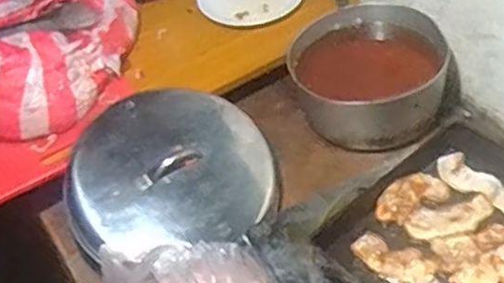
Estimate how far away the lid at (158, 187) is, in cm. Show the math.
Edge pixels: (63, 182), (280, 181)
Real size ≈ 29.7 cm
Size in pixels = sqrt((280 - 63)^2 + (182 - 181)^2) = 217 px
Focal length ≈ 690 px
Distance = focal length * real size / size in pixels = 690 * 29.7 / 217 = 94.4 cm
